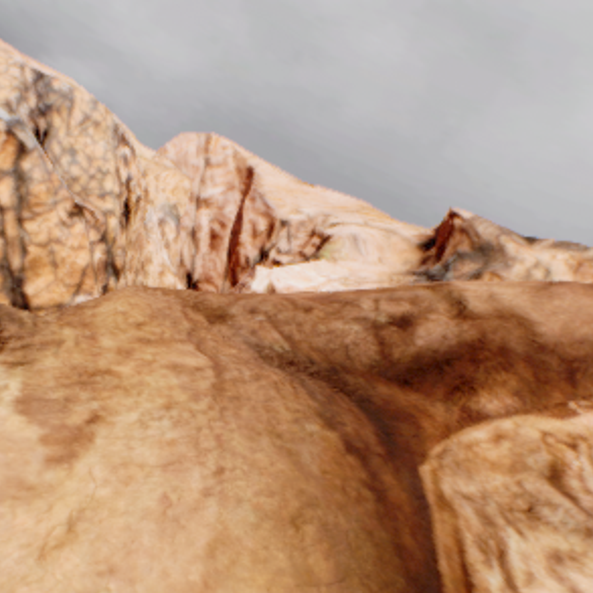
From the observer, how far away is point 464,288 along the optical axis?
7.01m

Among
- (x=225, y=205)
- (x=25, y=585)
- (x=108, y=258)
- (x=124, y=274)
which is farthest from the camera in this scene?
(x=225, y=205)

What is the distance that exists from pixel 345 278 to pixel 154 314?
35509 mm

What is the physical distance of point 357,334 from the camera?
592 centimetres

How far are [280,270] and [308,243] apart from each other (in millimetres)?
5774

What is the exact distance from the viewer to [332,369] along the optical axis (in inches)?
207

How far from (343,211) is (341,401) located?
143 ft

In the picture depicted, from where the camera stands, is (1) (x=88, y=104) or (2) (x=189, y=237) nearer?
(1) (x=88, y=104)

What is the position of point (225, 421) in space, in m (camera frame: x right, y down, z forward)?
(-0.38, 0.66, 3.32)

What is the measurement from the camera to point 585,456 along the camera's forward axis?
489 cm

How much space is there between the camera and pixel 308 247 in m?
43.0

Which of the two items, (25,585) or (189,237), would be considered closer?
(25,585)

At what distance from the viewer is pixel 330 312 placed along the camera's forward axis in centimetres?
641

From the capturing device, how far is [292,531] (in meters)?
2.75

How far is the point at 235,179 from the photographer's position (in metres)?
51.4

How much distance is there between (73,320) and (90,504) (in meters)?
2.02

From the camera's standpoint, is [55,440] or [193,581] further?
[55,440]

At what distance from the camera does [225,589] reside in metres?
2.32

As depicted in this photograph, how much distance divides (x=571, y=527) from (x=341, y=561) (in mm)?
2100

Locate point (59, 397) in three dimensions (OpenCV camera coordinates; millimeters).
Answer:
(-1154, 485, 3013)

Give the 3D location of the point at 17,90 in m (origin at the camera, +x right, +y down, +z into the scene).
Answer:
(-13.16, -9.41, 31.50)

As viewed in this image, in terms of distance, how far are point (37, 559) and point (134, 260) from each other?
3952cm

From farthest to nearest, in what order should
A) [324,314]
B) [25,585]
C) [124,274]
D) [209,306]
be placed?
[124,274]
[324,314]
[209,306]
[25,585]
